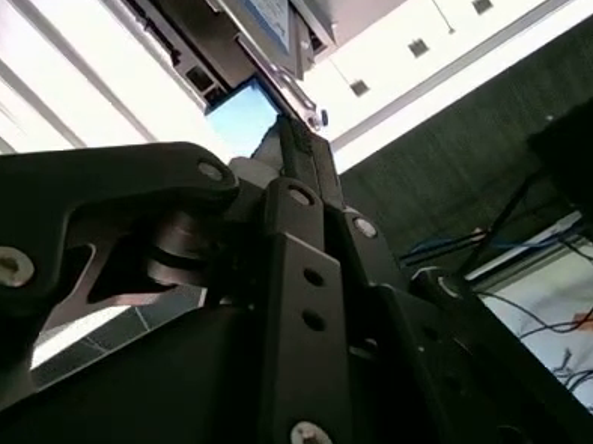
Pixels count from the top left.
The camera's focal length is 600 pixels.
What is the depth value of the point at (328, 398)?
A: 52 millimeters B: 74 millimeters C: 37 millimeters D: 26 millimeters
B: 74 millimeters
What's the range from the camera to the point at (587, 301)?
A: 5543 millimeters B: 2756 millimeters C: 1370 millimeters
C: 1370 millimeters
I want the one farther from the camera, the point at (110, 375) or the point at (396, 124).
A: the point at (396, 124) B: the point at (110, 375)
A: the point at (396, 124)
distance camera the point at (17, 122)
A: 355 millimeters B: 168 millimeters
A: 355 millimeters
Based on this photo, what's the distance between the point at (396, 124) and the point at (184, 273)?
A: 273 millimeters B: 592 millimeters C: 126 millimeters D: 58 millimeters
A: 273 millimeters
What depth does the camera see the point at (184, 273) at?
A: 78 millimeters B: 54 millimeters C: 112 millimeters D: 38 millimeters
C: 112 millimeters
